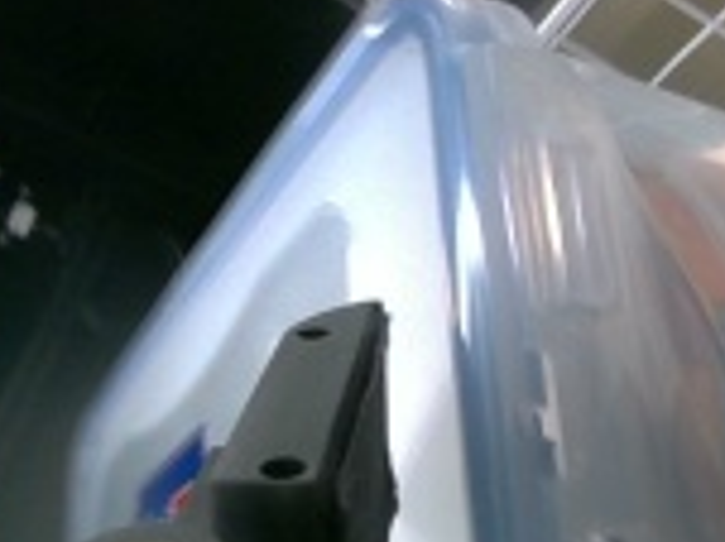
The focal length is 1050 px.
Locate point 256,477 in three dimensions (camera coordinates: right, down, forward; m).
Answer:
(-0.007, 0.015, 0.076)

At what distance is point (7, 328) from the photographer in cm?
144.2

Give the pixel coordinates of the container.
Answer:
(549, 472)

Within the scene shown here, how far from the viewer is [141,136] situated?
1.536 meters

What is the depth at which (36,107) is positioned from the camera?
1.490 metres

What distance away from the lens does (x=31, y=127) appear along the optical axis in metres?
1.490

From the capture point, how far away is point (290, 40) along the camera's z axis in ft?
4.607

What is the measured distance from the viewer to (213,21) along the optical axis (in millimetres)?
1399

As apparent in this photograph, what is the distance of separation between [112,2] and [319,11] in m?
0.269

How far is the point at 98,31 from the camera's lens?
1.445 m

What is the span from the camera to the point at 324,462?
7.7 centimetres

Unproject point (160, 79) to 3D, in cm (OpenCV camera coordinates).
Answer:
(-27.0, -26.2, 148.7)
